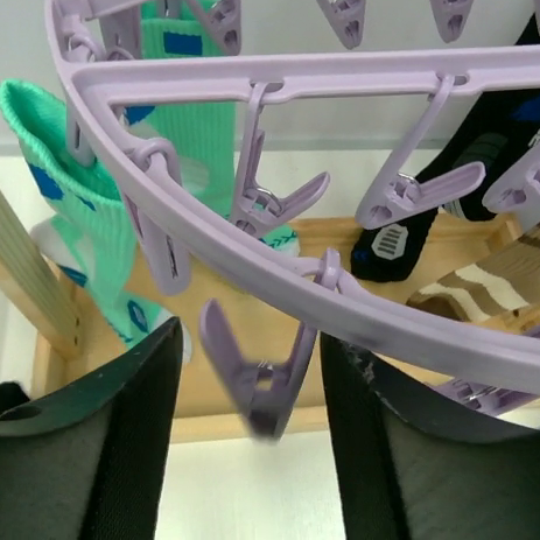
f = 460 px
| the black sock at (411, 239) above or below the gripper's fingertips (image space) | Above. |
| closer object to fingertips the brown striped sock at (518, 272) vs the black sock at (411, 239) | The brown striped sock. |
